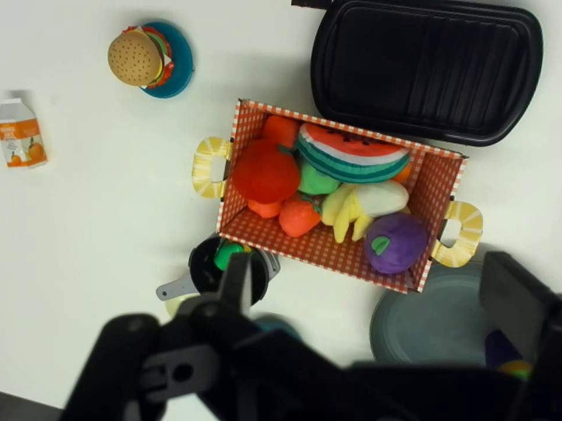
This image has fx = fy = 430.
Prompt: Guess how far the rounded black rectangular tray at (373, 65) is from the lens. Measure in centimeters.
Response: Roughly 54.2 centimeters from the viewpoint.

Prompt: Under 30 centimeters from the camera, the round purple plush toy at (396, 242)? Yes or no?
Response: no

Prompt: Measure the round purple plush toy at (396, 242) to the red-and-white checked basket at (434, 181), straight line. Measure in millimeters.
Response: Just about 92 millimeters.

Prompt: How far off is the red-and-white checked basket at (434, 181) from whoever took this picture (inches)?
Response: It's roughly 20.4 inches from the lens.

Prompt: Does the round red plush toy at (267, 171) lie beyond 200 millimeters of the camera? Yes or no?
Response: yes

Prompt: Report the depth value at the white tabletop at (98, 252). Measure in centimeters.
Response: Depth: 74.7 centimeters.

